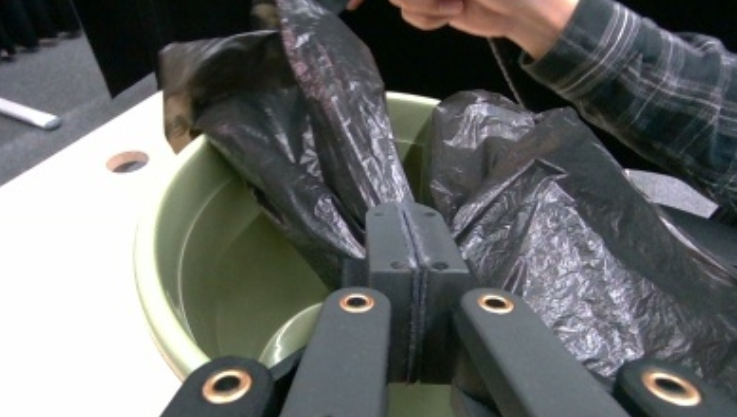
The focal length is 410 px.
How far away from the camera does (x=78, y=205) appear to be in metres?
0.439

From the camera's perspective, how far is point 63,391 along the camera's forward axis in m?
0.301

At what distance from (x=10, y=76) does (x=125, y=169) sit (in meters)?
2.037

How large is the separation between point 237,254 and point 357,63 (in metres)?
0.127

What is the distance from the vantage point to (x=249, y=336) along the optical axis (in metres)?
0.245

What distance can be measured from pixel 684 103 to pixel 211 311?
36.6cm

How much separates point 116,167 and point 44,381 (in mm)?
264

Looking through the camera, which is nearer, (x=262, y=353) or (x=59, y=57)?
(x=262, y=353)

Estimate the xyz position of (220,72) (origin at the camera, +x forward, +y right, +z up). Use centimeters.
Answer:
(20.1, -7.3, 6.7)

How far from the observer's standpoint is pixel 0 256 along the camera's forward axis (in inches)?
15.01

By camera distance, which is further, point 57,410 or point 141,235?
point 57,410

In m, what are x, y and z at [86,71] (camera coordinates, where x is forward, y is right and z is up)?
(1.975, -1.378, 0.671)

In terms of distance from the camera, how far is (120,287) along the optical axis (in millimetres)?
370

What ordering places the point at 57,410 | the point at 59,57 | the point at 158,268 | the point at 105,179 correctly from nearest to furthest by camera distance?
the point at 158,268 < the point at 57,410 < the point at 105,179 < the point at 59,57

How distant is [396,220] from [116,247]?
391mm

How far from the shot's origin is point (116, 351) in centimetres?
32.7

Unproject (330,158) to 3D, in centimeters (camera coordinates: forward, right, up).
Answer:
(17.7, -1.6, 2.2)

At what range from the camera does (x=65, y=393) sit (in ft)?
0.984

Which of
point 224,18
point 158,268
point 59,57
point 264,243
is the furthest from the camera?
point 59,57

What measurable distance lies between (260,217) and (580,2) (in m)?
0.271

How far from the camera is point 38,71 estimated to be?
76.34 inches

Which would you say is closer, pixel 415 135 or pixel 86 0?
pixel 415 135

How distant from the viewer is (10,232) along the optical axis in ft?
1.323
